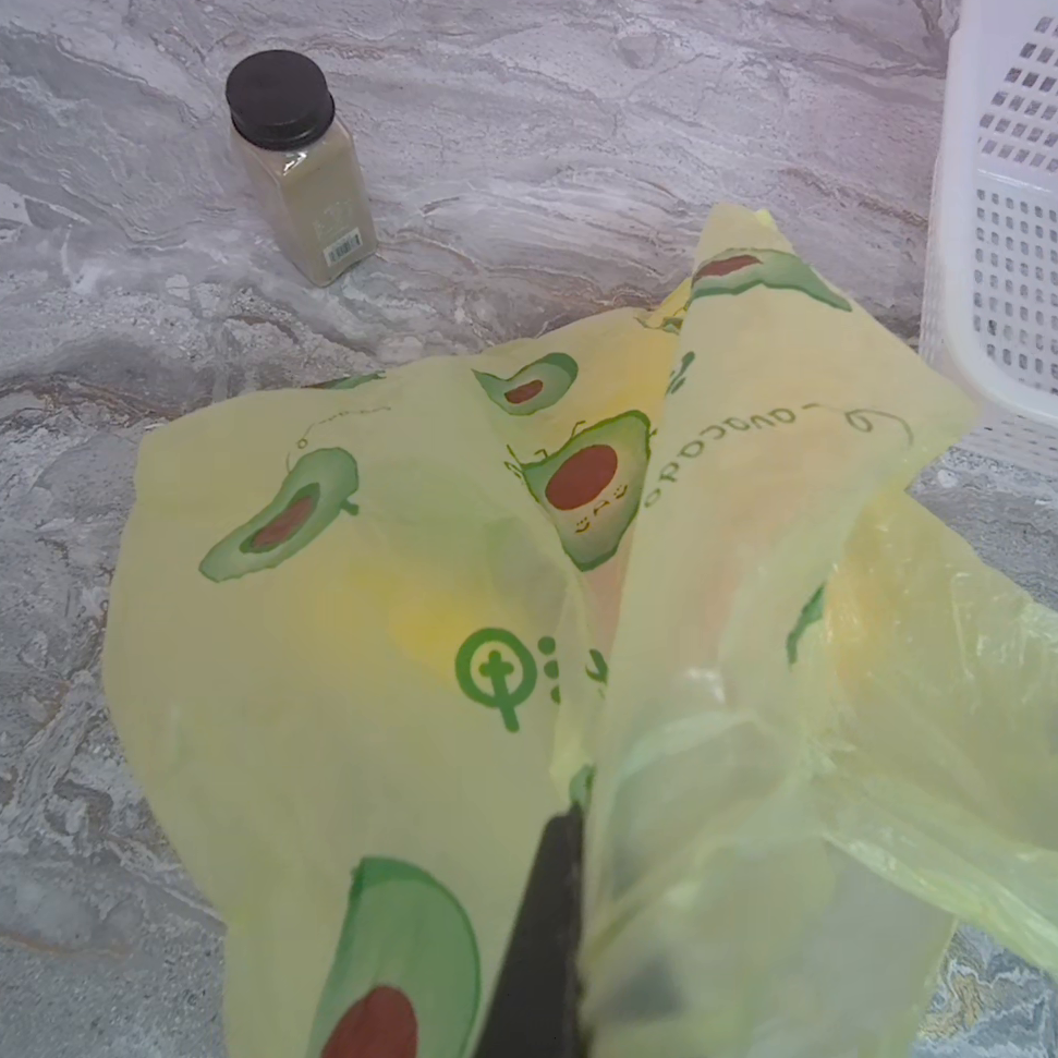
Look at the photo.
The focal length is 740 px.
[request] Is the gripper opening of 7 cm wide enough to fit around the small bottle? Yes or no?
[reply] yes
[request] Horizontally speaking, does the small bottle need to move left or right to be in the middle of the image?
[reply] right
